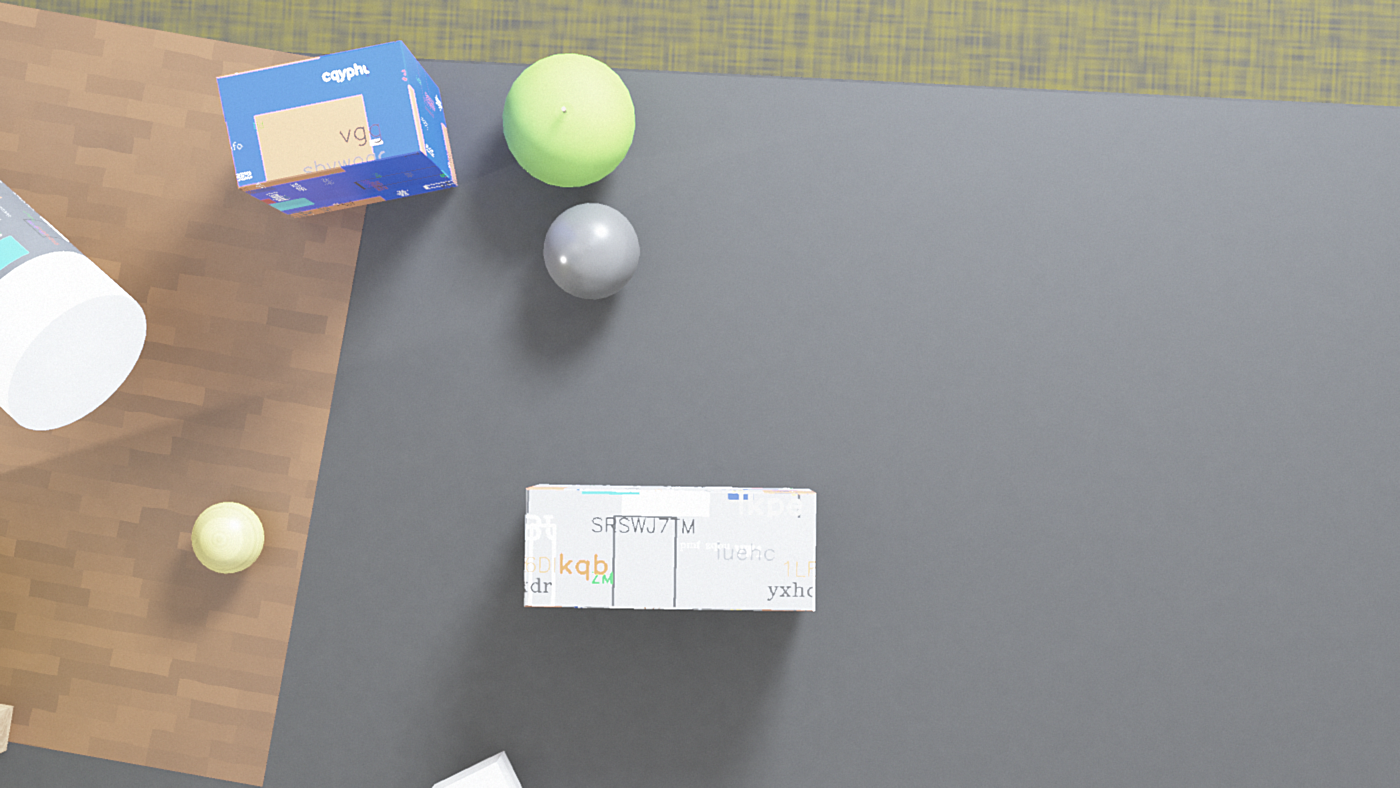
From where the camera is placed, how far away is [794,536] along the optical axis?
121.7 centimetres

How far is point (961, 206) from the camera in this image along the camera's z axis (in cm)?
131.8

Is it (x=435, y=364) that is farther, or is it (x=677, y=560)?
(x=435, y=364)

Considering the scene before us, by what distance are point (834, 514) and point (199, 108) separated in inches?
18.27

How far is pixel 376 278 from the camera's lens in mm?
1319

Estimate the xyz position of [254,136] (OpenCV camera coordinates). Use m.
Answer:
(-0.241, -0.139, 1.159)

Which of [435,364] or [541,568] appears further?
[435,364]

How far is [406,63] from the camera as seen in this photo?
1.165 m

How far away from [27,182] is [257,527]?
0.852ft

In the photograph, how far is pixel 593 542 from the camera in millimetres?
1218

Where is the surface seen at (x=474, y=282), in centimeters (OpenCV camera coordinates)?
(-13.9, -6.9, 131.8)

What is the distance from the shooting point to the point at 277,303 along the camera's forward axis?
51.90 inches

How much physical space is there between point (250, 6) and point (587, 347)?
91.5 centimetres

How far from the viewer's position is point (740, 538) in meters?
1.218

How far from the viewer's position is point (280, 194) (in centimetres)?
121.0

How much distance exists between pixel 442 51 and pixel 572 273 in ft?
2.853
